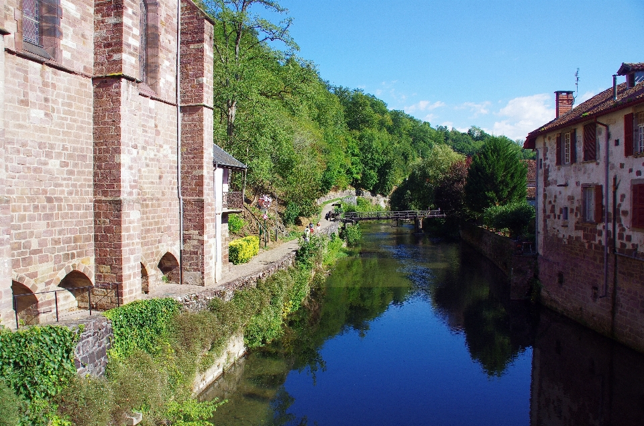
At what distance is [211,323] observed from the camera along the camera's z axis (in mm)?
12016

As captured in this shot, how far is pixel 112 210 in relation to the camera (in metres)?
10.9

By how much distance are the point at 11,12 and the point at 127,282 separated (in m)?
6.07

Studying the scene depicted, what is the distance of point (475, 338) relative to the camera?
16.5 metres

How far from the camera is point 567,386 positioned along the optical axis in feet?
41.1

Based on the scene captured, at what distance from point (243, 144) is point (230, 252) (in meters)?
9.16

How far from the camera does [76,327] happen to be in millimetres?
8133

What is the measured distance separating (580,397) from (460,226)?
1262 inches

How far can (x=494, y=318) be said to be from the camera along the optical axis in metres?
18.4

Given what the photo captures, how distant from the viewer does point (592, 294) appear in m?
15.8

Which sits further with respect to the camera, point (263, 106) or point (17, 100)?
point (263, 106)

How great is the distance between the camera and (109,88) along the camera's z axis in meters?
10.9

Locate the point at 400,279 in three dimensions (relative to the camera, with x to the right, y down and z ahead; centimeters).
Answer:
(425, 361, 2520)

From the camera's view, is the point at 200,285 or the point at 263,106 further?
the point at 263,106

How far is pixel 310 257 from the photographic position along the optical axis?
74.9 feet

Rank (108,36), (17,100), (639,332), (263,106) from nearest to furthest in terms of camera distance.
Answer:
1. (17,100)
2. (108,36)
3. (639,332)
4. (263,106)

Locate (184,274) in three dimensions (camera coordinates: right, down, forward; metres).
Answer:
(-4.34, 1.95, 14.66)

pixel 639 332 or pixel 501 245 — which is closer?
pixel 639 332

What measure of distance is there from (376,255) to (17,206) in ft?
87.1

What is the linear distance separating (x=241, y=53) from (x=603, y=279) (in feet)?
73.5

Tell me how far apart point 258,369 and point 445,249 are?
2598cm

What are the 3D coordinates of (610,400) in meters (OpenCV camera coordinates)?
(7.23, 4.70, 11.61)

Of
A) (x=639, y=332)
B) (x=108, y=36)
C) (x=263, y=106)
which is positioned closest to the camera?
(x=108, y=36)
